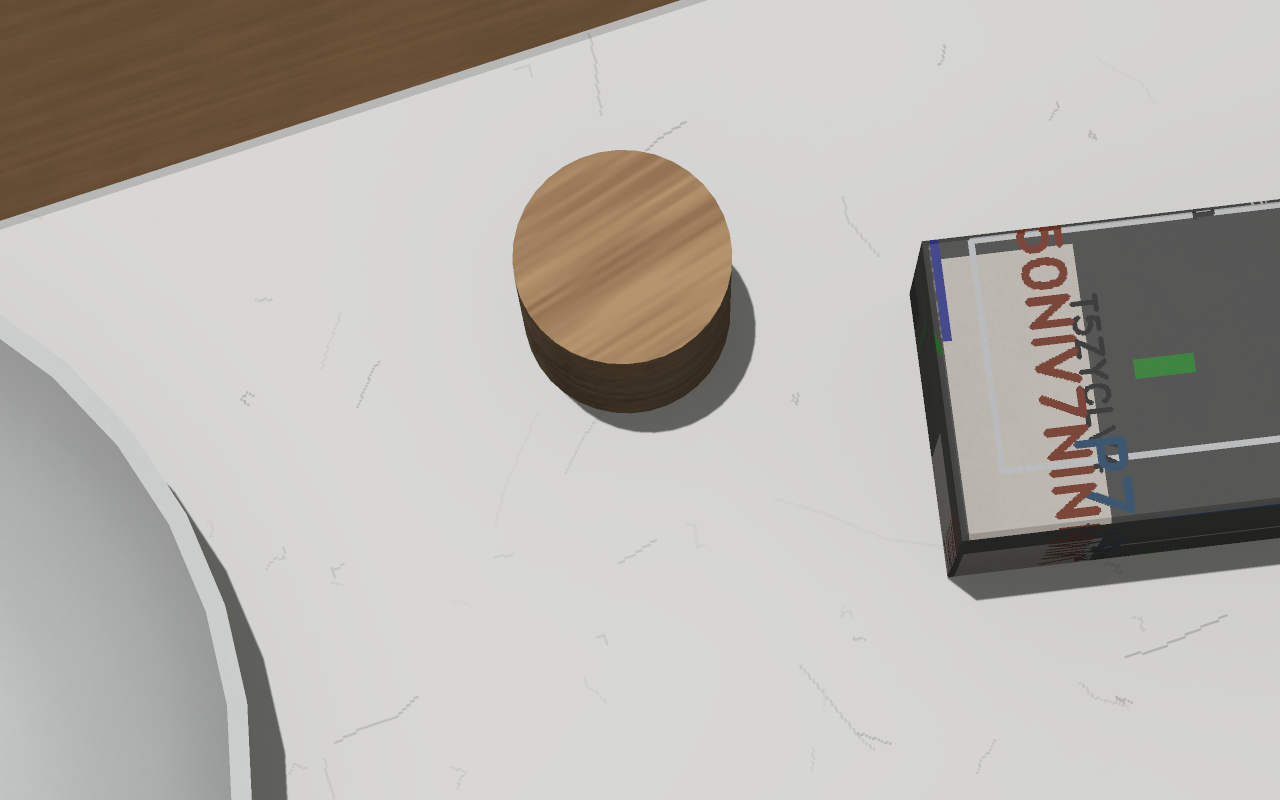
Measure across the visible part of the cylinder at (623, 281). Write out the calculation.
Actual span ≈ 3.2 cm
Opposite edges: (515, 281), (730, 281)
Span in the image = 730 − 515 = 215 px
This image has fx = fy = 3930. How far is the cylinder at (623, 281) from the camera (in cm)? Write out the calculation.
Depth = focal length × actual span / span in the image = 3930 × 3.2 / 215 = 58.5 cm
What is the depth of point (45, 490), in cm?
60.1
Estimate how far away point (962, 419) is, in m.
0.582
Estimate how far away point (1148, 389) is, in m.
0.582
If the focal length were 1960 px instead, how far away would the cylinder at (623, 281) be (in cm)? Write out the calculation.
Depth = focal length × actual span / span in the image = 1960 × 3.2 / 215 = 29.2 cm
